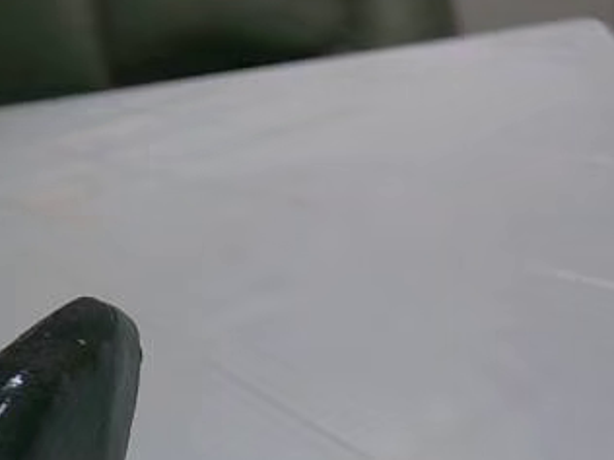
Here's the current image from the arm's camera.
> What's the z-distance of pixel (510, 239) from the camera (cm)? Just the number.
29.6
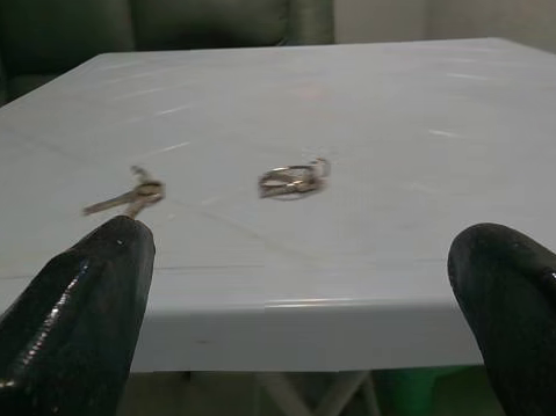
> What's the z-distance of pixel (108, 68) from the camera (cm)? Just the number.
76.5
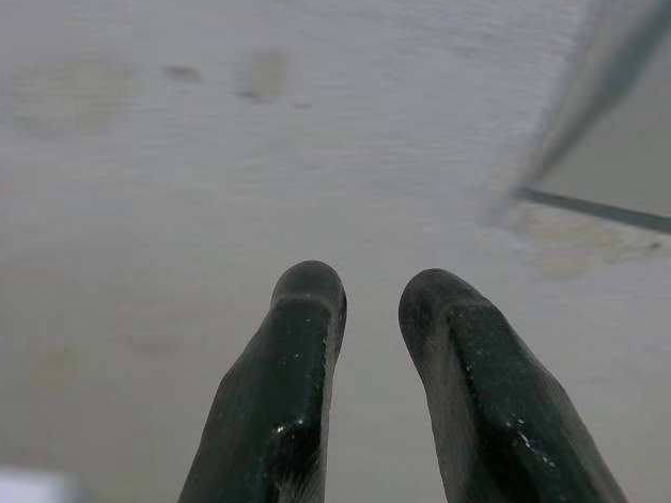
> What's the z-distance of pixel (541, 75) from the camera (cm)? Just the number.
20.7
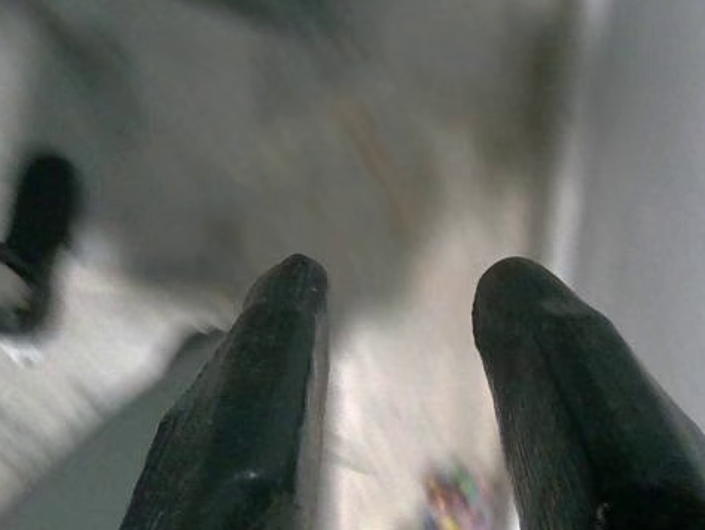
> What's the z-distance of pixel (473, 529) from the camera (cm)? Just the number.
61.6
